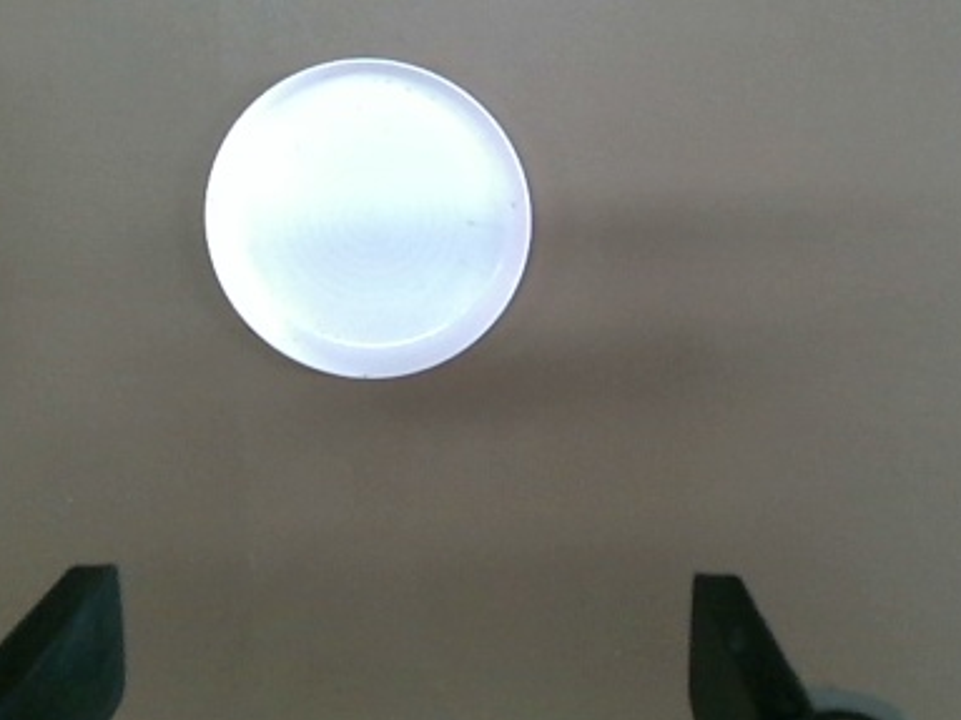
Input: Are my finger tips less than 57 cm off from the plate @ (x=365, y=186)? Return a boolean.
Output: True
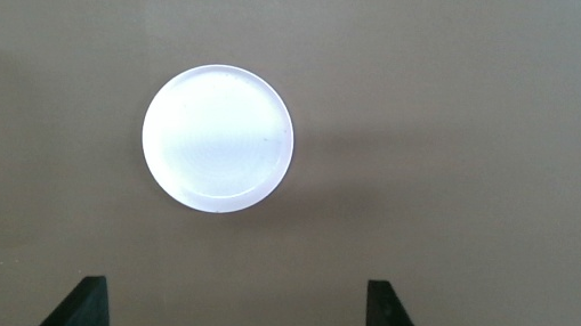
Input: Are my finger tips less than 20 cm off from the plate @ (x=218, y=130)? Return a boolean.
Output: False
